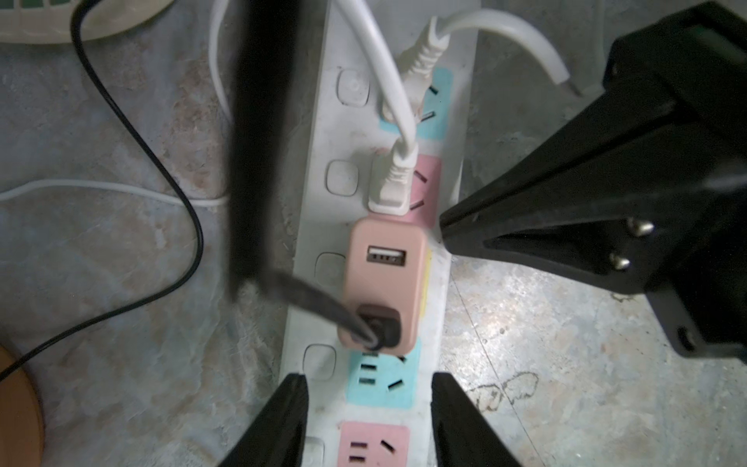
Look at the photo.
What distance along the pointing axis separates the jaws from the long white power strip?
0.015 meters

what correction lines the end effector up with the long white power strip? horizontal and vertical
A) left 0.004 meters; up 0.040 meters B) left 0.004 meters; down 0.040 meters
B

